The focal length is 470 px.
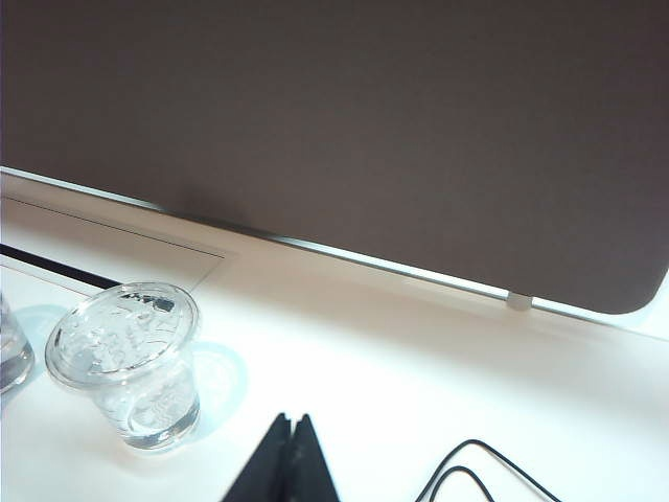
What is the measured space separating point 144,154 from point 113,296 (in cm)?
26.5

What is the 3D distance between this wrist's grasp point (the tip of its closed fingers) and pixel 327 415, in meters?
0.30

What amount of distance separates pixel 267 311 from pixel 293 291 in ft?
0.12

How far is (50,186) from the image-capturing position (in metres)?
0.70

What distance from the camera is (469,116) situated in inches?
14.63

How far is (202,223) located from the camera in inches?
24.09

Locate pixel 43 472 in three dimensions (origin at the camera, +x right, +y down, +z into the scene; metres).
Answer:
(-0.220, 0.165, 0.352)

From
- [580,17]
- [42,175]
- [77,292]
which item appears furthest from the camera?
[42,175]

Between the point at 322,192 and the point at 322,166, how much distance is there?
3.1 centimetres

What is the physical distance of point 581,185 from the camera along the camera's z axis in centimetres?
36.9

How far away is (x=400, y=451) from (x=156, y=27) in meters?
0.42

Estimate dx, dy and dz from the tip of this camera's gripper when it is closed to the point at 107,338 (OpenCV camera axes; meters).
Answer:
(-0.145, 0.021, 0.219)

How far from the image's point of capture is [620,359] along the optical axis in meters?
0.42

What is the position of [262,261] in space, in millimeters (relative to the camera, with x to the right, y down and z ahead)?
(-89, 14, 545)

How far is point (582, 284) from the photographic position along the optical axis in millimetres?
424

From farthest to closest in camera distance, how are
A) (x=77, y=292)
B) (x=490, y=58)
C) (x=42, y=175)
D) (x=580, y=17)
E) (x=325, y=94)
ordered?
(x=42, y=175) → (x=77, y=292) → (x=325, y=94) → (x=490, y=58) → (x=580, y=17)

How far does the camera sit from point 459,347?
17.14 inches

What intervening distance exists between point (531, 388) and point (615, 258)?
0.419 ft

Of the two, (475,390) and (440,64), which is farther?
(475,390)

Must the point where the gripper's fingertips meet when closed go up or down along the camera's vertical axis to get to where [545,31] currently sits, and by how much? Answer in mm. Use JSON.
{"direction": "up", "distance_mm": 181}

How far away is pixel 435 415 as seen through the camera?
0.38 metres

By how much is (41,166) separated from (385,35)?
548 millimetres

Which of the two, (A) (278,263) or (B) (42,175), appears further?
(B) (42,175)

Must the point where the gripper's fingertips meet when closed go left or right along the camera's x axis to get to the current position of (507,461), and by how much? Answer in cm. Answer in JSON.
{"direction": "right", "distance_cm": 13.0}

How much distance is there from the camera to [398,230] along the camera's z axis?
1.547 ft

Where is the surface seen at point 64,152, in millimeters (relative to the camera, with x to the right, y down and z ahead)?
(-360, -127, 623)

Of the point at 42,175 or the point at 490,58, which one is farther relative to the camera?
the point at 42,175
